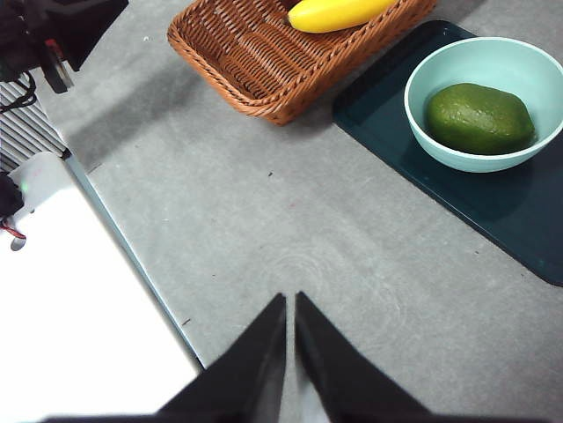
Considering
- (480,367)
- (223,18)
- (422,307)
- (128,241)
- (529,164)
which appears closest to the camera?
(480,367)

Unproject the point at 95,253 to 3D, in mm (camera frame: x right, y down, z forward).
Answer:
(-194, 43, 400)

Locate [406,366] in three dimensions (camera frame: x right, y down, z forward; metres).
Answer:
(0.087, 0.114, 0.292)

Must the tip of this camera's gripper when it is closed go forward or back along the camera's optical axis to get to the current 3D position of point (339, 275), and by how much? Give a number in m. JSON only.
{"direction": "forward", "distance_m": 0.210}

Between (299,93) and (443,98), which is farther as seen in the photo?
(299,93)

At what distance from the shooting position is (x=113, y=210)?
1.381 ft

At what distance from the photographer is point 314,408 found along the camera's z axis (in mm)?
86

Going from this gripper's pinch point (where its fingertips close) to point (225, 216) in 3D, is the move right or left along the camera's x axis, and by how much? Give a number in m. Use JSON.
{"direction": "left", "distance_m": 0.062}

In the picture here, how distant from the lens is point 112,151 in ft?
1.51

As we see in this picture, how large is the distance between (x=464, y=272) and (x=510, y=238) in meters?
0.04

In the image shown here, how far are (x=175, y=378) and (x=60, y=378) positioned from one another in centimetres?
11.1

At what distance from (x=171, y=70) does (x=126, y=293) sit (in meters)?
0.28

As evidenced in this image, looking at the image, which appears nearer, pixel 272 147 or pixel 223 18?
pixel 272 147

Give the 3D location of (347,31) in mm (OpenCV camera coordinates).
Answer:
(64, -193, 431)

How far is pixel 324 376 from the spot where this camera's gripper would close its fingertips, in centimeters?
4.8

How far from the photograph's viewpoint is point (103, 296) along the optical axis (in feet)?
1.23

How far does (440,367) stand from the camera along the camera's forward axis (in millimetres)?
287

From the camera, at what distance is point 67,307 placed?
0.38 m

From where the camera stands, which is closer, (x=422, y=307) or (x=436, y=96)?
(x=422, y=307)

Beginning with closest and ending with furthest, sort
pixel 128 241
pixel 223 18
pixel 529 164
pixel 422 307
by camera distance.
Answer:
1. pixel 422 307
2. pixel 529 164
3. pixel 128 241
4. pixel 223 18

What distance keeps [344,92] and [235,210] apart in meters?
0.17

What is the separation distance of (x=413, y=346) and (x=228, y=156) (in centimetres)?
25.3

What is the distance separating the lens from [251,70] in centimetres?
45.3

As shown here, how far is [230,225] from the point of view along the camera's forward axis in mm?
379

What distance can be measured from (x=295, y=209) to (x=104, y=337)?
0.21 m

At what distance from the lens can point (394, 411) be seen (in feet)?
0.21

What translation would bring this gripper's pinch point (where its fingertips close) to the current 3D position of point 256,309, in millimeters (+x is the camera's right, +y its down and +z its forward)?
(-28, 55, 214)
